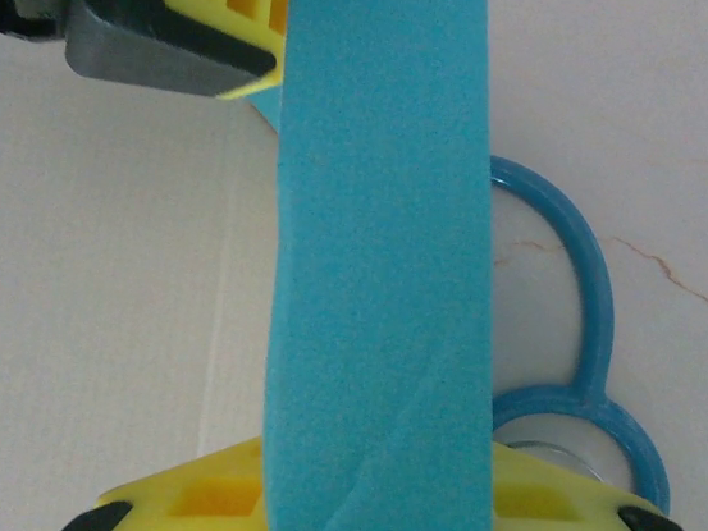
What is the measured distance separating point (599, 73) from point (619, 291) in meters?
0.07

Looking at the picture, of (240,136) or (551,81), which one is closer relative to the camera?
(551,81)

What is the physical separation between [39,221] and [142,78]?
0.15 metres

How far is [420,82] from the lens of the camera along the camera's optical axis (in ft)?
0.20

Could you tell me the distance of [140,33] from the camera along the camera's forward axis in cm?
8.1

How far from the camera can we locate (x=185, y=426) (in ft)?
0.65

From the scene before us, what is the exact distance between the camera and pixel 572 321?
16.3 centimetres

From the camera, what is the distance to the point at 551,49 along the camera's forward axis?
174mm

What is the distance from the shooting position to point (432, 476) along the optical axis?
54 mm

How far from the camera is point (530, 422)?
0.16 m

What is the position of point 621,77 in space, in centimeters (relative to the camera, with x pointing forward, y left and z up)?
(16.7, -9.0, 6.4)

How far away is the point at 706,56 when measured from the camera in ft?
0.53

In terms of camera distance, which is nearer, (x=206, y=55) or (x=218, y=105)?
(x=206, y=55)

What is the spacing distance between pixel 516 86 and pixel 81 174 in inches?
7.34

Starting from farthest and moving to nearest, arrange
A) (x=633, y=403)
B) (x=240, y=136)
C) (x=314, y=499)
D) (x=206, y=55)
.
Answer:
1. (x=240, y=136)
2. (x=633, y=403)
3. (x=206, y=55)
4. (x=314, y=499)

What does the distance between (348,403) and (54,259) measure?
0.21 m

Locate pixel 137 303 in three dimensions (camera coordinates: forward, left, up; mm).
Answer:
(210, 89, -16)

